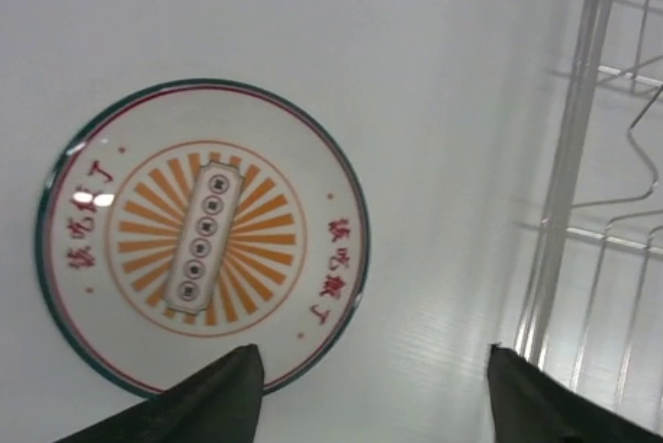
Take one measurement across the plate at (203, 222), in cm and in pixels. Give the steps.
Physical size: about 19.7 cm
Edge pixels: (35, 240), (367, 232)
Size in the image = sqrt((367 - 35)^2 + (240 - 232)^2) = 332 px
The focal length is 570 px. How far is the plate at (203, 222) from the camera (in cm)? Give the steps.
Depth = focal length * physical size / size in the image = 570 * 19.7 / 332 = 33.8 cm
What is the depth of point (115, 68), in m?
0.362
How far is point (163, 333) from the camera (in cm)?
35.1
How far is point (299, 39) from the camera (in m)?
0.373
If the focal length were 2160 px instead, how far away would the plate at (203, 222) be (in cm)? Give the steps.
Depth = focal length * physical size / size in the image = 2160 * 19.7 / 332 = 128.2 cm
